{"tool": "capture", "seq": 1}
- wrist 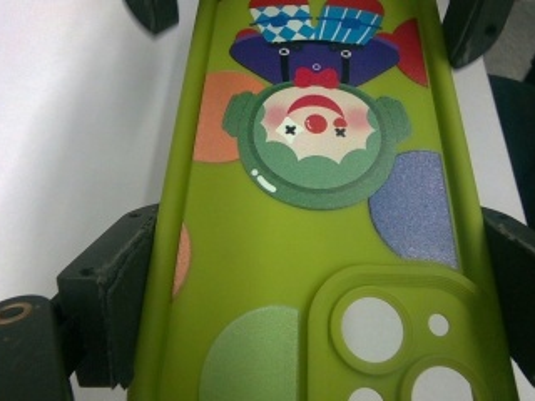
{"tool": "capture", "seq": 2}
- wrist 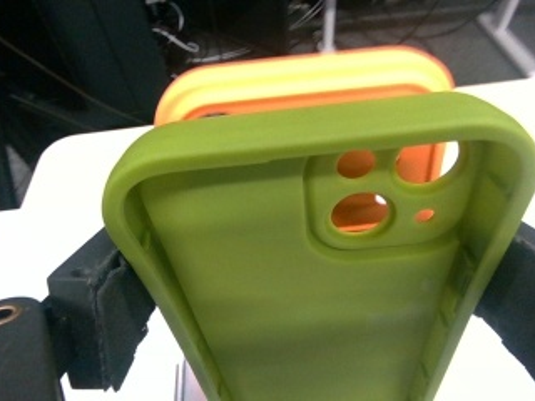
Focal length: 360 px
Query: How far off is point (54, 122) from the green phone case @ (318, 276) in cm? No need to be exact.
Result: About 122 centimetres.
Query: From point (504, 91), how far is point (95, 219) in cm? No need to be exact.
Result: About 37 centimetres.
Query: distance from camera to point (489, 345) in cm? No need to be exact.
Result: About 18 centimetres.
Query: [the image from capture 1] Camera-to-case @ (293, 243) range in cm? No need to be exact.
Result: About 7 centimetres.
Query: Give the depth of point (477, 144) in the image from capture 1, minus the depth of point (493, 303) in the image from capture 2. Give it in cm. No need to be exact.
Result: 11 centimetres.
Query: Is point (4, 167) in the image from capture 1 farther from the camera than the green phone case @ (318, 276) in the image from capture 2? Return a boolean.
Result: True
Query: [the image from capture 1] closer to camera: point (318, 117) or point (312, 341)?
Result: Point (312, 341).
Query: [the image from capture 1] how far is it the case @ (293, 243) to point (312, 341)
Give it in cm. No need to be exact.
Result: About 2 centimetres.
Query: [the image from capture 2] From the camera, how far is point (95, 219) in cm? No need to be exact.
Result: About 26 centimetres.
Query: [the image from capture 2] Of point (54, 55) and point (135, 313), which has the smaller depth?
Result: Point (135, 313).
